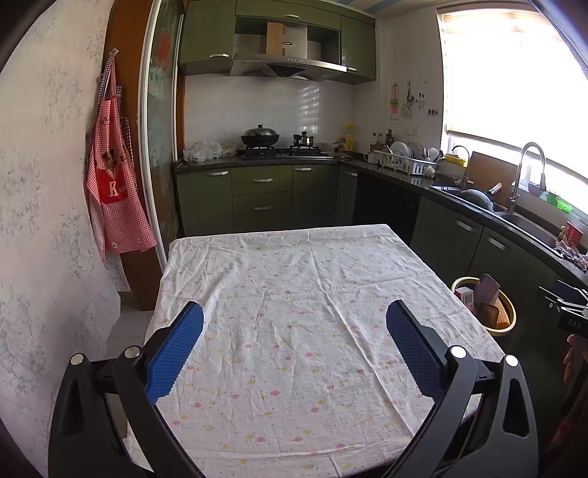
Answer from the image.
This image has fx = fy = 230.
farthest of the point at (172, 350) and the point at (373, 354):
the point at (373, 354)
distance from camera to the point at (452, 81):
41.1 inches
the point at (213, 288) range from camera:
16.5 inches
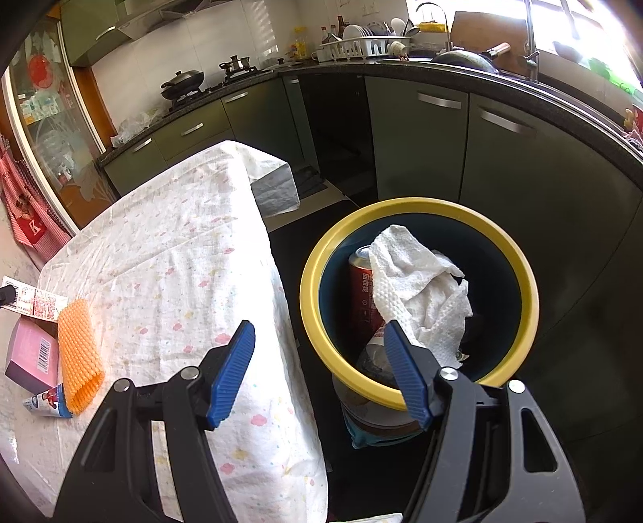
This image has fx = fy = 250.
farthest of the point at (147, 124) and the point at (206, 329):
the point at (147, 124)
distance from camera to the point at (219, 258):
8.2 inches
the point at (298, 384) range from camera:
7.9 inches
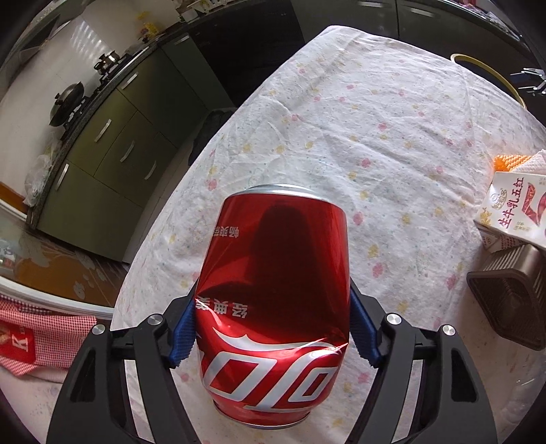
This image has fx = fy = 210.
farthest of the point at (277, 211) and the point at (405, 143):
the point at (405, 143)
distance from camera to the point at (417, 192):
5.2 inches
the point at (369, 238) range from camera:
5.3 inches
